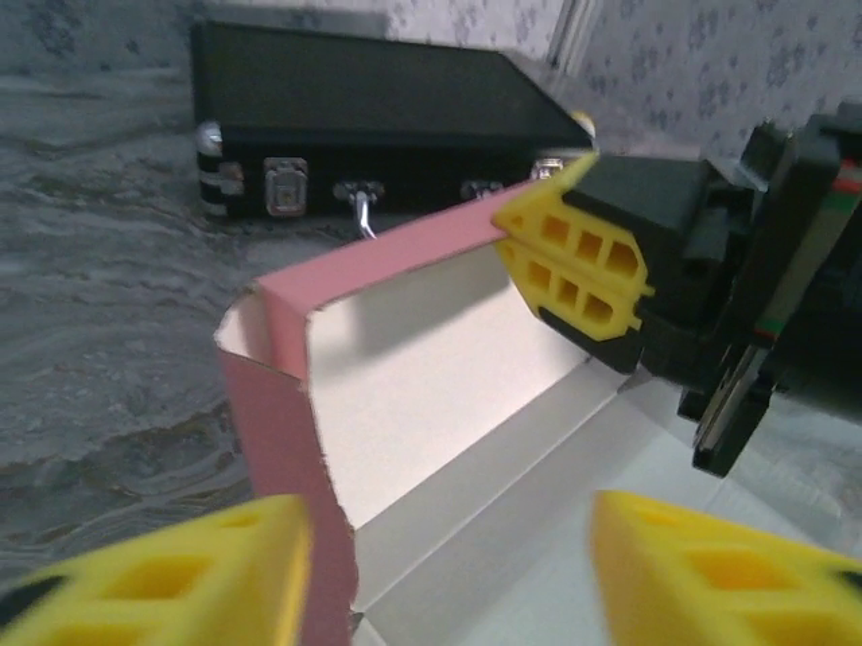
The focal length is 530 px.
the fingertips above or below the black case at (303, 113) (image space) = below
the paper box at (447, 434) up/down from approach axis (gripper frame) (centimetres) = down: 8
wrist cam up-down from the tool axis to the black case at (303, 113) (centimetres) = up: 5
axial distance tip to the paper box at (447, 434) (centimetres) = 14
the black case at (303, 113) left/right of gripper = left
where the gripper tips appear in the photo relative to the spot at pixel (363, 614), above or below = above
